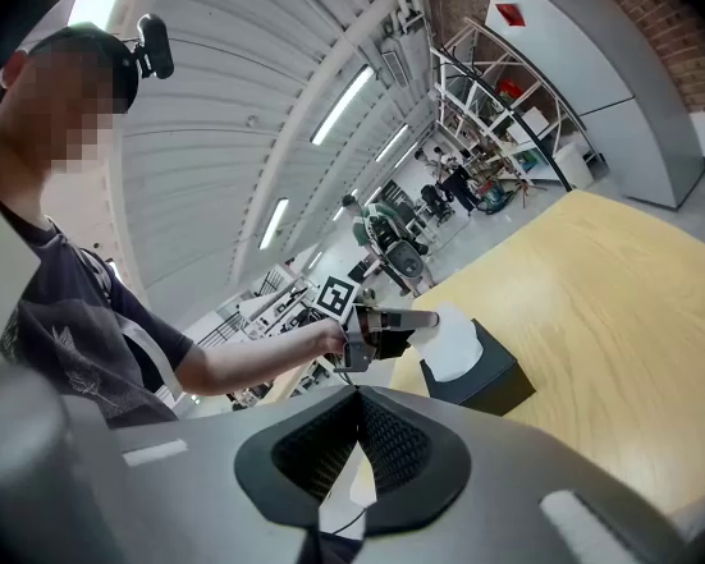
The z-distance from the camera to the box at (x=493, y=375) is 0.17 metres.
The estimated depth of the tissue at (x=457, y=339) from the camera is 0.24 metres.
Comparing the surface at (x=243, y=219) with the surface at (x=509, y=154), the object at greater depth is the surface at (x=243, y=219).
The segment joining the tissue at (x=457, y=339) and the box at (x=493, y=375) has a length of 0.08 metres.
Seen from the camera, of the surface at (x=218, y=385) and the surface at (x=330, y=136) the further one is the surface at (x=330, y=136).
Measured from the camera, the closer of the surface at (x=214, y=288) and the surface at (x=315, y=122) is the surface at (x=315, y=122).
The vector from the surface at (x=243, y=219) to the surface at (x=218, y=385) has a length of 3.36 metres.
